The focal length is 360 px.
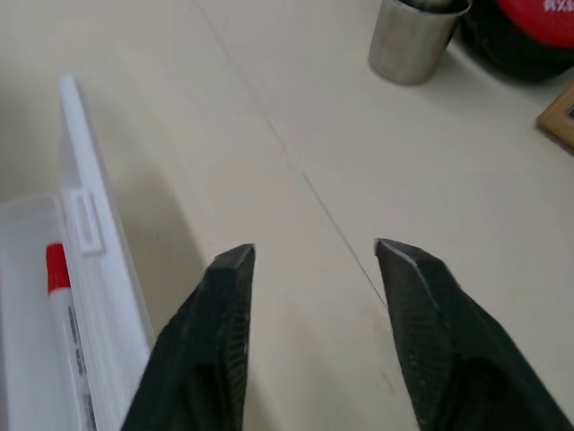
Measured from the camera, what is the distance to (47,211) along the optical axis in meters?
0.239

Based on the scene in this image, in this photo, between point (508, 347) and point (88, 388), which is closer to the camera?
point (508, 347)

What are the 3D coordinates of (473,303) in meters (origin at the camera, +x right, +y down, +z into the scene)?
(0.038, 0.017, 0.067)

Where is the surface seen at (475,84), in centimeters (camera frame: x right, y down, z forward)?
(20.3, -13.5, 35.6)

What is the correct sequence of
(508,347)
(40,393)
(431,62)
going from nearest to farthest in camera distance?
1. (508,347)
2. (40,393)
3. (431,62)

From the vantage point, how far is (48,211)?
23.9 centimetres

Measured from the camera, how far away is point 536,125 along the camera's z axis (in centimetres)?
32.7

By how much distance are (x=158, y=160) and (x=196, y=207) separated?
5.6cm

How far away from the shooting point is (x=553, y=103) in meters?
0.295

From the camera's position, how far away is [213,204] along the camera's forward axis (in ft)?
0.823

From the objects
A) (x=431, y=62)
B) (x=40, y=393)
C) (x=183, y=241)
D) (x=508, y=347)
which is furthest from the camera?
(x=431, y=62)

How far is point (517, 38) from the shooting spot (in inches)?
12.26

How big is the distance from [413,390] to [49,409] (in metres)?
0.185

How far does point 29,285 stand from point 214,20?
32.9cm

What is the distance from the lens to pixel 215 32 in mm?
379

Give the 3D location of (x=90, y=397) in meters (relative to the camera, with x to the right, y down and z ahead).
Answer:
(-0.096, 0.092, 0.178)

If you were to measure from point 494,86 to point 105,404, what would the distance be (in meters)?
0.425

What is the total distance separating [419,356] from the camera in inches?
2.81

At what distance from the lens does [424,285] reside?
70 mm

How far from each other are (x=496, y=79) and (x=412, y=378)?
0.394 meters

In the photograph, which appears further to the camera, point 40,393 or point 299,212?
point 299,212

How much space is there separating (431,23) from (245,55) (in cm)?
17.8

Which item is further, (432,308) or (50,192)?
(50,192)
